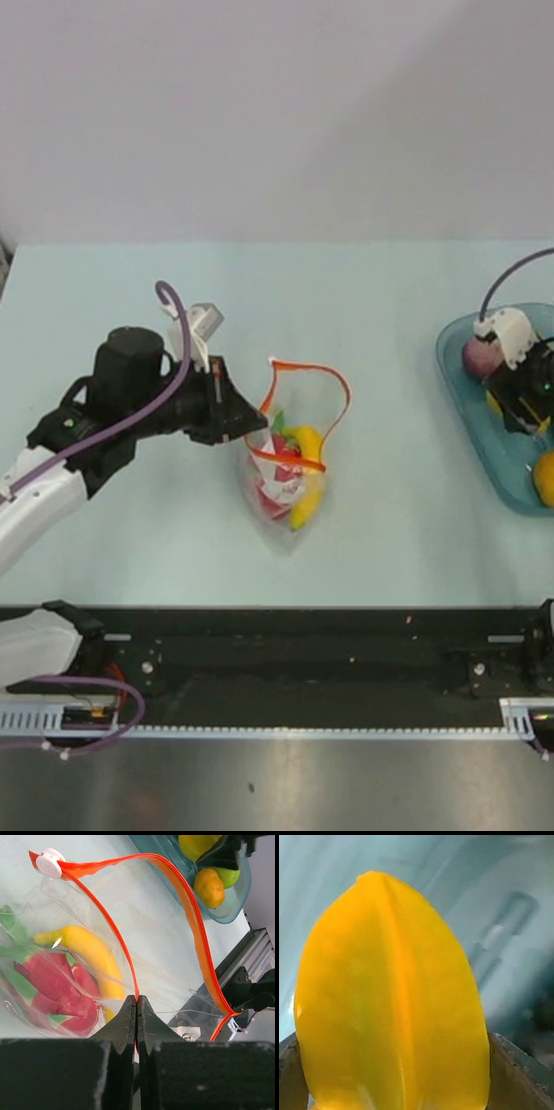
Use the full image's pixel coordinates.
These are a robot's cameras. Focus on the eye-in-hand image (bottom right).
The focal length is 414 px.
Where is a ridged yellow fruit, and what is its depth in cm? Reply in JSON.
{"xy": [391, 1012], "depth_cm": 11.0}
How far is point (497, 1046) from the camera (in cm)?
12.6
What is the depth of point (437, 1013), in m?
0.115
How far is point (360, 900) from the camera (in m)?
0.116
